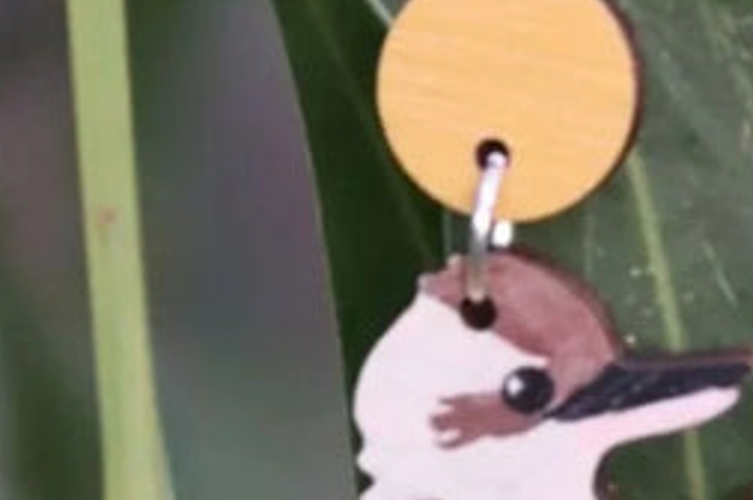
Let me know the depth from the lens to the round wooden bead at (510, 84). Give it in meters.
0.174 meters, roughly.

